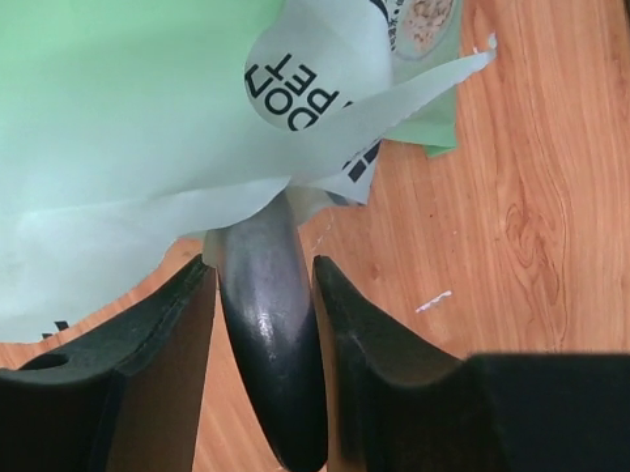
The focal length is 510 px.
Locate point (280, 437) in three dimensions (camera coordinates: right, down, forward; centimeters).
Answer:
(-0.7, 4.1, 10.7)

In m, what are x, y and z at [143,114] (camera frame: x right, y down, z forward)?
(-0.033, -0.023, 0.094)

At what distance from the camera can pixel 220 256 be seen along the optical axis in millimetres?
113

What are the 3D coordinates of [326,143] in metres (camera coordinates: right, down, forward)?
(0.002, -0.019, 0.103)

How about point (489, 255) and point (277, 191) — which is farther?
point (489, 255)

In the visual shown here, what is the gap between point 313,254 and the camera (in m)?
0.312

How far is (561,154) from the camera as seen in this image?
1.069 ft

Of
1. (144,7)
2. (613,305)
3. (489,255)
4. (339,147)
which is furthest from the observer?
(613,305)

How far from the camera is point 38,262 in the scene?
4.19 inches

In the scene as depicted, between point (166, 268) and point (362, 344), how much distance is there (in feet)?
0.751

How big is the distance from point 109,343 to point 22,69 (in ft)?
0.171

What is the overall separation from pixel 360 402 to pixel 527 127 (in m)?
0.293

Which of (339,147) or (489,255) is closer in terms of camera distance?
(339,147)

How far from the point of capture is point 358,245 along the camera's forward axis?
0.316 m

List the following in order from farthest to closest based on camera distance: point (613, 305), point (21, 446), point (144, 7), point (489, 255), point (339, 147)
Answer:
1. point (613, 305)
2. point (489, 255)
3. point (339, 147)
4. point (144, 7)
5. point (21, 446)

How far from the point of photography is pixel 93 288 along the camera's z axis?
4.38 inches

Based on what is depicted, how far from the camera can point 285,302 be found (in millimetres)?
108

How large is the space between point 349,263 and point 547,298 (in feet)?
0.476

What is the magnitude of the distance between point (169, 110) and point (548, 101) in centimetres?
28.3

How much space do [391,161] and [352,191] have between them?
0.196m

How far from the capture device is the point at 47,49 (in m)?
0.087

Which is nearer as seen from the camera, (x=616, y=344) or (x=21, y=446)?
(x=21, y=446)

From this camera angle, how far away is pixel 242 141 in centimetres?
9.9
